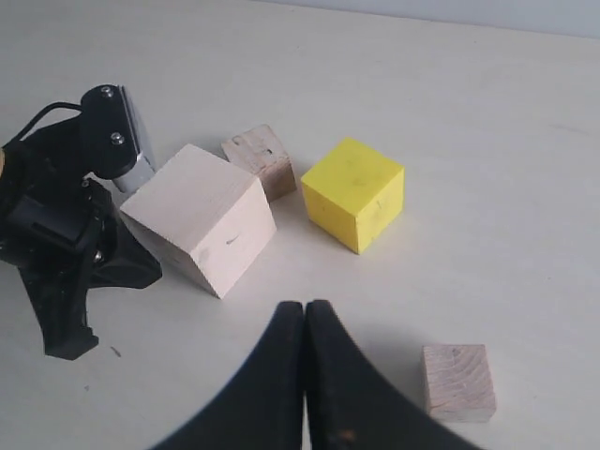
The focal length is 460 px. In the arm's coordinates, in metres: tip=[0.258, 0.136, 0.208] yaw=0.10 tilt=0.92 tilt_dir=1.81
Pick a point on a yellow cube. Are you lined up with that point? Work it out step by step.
Yellow cube: pixel (352, 189)
Spot straight below the gripper: (357, 434)
Gap right in the image ≈ 0.012 m
Gap up in the image ≈ 0.166 m
Image right, in the arm's axes = (cos(yaw), sin(yaw)) = (cos(0.10), sin(0.10)) = (0.995, 0.100)
Image up, in the arm's axes = (-sin(yaw), cos(yaw)) = (-0.100, 0.995)
Move = gap right × image right + gap up × image up = 0.012 × (0.995, 0.100) + 0.166 × (-0.100, 0.995) = (-0.005, 0.166) m
Goal = tip + move = (0.258, 0.136) + (-0.005, 0.166) = (0.253, 0.302) m
Distance to move = √((-0.005)² + 0.166²) = 0.166 m
Lined up (within 0.02 m)? 0.166 ≥ 0.02, so no
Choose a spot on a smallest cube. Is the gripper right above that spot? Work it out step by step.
Smallest cube: pixel (459, 388)
Spot straight below the gripper: (357, 434)
Gap right in the image ≈ 0.066 m
Gap up in the image ≈ 0.021 m
Image right, in the arm's axes = (cos(yaw), sin(yaw)) = (cos(0.10), sin(0.10)) = (0.995, 0.100)
Image up, in the arm's axes = (-sin(yaw), cos(yaw)) = (-0.100, 0.995)
Move = gap right × image right + gap up × image up = 0.066 × (0.995, 0.100) + 0.021 × (-0.100, 0.995) = (0.064, 0.027) m
Goal = tip + move = (0.258, 0.136) + (0.064, 0.027) = (0.322, 0.163) m
Distance to move = √(0.064² + 0.027²) = 0.069 m
Lined up (within 0.02 m)? 0.069 ≥ 0.02, so no
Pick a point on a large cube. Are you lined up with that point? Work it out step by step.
Large cube: pixel (202, 216)
Spot straight below the gripper: (357, 434)
Gap right in the image ≈ -0.101 m
Gap up in the image ≈ 0.142 m
Image right, in the arm's axes = (cos(yaw), sin(yaw)) = (cos(0.10), sin(0.10)) = (0.995, 0.100)
Image up, in the arm's axes = (-sin(yaw), cos(yaw)) = (-0.100, 0.995)
Move = gap right × image right + gap up × image up = -0.101 × (0.995, 0.100) + 0.142 × (-0.100, 0.995) = (-0.115, 0.131) m
Goal = tip + move = (0.258, 0.136) + (-0.115, 0.131) = (0.143, 0.267) m
Distance to move = √((-0.115)² + 0.131²) = 0.174 m
Lined up (within 0.02 m)? 0.174 ≥ 0.02, so no
